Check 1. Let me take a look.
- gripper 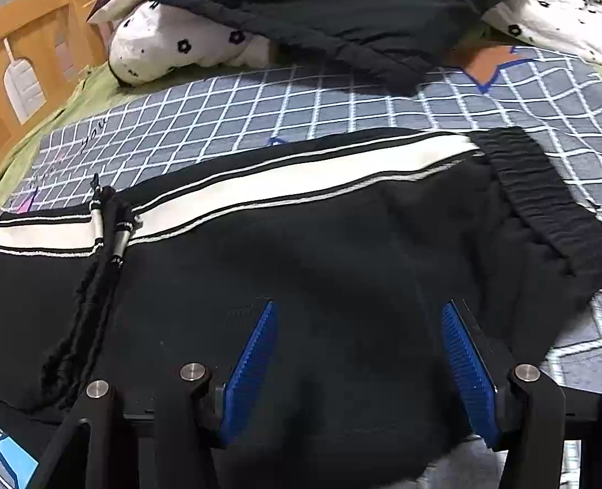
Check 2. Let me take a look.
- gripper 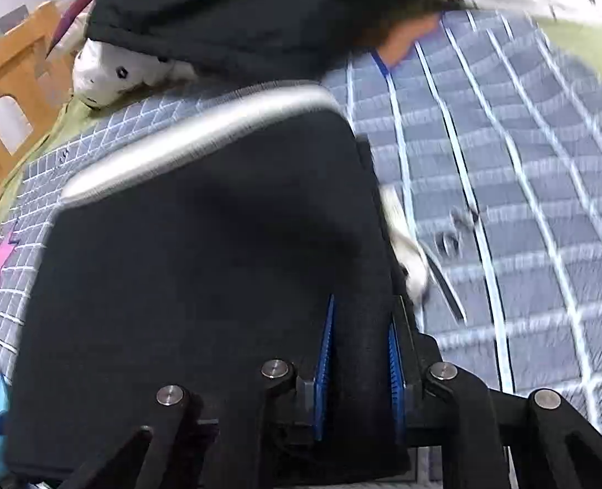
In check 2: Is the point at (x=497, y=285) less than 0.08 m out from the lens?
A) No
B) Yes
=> A
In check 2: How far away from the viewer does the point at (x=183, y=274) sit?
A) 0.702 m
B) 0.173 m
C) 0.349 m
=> B
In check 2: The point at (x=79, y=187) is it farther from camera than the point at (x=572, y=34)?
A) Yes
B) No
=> B
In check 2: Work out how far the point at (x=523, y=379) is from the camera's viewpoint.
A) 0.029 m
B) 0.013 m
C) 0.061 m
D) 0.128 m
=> D
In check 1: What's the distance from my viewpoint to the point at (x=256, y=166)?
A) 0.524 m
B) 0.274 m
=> B
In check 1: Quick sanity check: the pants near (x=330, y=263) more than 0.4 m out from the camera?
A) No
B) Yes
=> A
